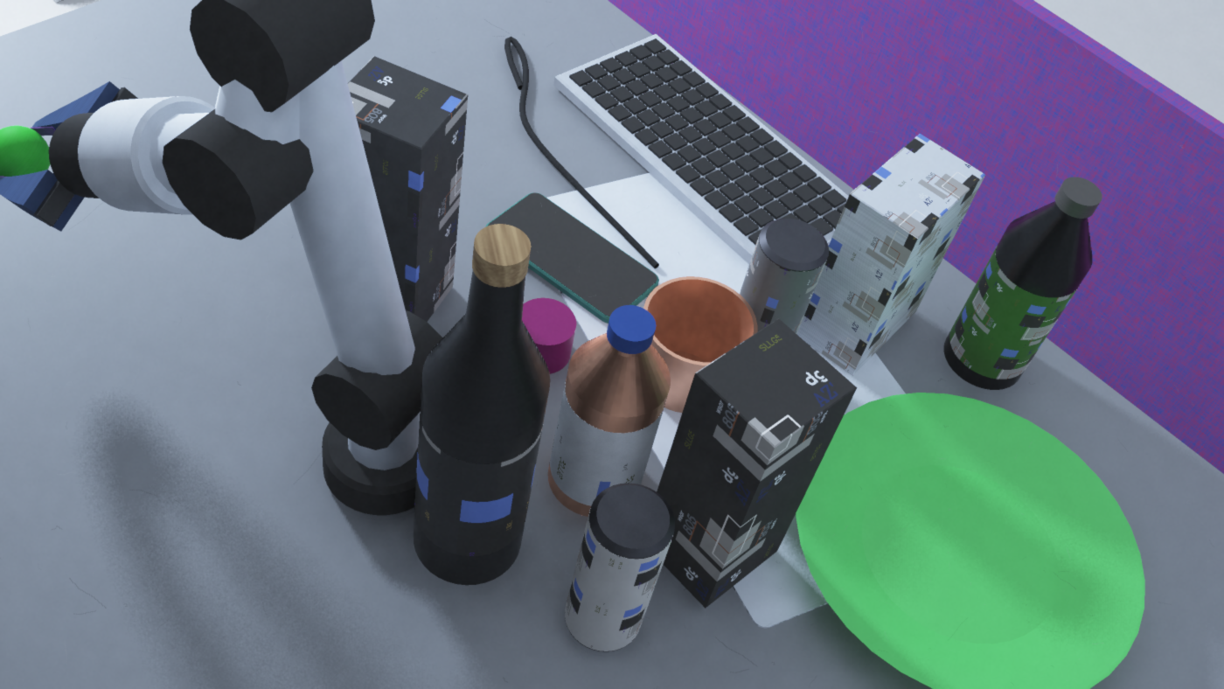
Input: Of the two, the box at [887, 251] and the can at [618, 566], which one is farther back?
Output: the box
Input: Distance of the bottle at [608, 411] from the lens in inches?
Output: 32.9 in
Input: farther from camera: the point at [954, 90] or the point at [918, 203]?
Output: the point at [954, 90]
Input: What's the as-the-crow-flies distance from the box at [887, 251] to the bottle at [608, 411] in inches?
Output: 10.3 in
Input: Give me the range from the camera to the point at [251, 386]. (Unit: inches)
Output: 37.8 in
